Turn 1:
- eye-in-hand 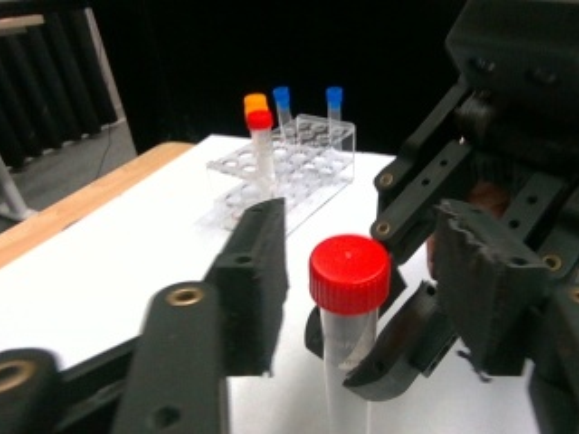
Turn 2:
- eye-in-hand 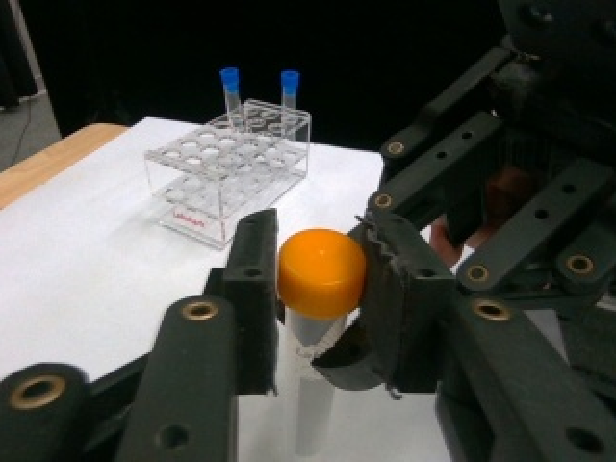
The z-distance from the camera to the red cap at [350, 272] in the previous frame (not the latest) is 10 cm.
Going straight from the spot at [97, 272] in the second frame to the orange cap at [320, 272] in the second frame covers 30 cm.
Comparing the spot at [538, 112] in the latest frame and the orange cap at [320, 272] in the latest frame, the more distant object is the spot at [538, 112] in the latest frame.
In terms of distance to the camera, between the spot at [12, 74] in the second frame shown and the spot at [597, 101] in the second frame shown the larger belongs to the spot at [12, 74] in the second frame shown.
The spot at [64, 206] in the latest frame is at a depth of 40 cm.
